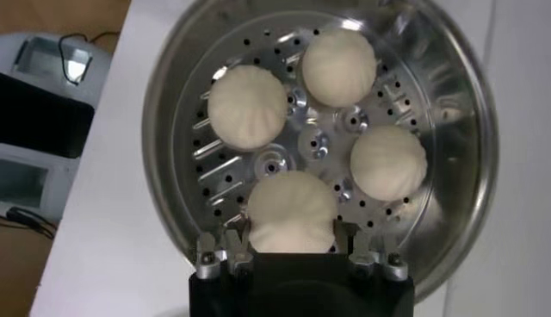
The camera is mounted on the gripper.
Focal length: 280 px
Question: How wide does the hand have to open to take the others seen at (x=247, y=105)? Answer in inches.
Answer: ~2.9 inches

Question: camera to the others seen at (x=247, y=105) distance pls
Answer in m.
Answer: ~0.248 metres

